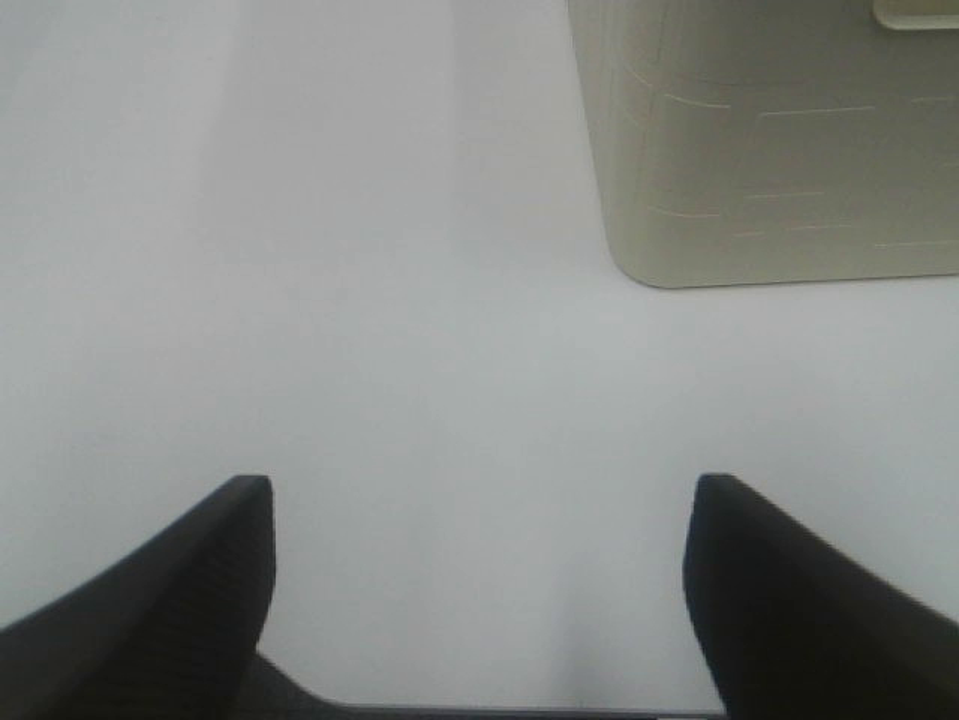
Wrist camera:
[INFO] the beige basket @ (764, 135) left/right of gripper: right
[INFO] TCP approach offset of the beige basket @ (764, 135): 0.22 metres
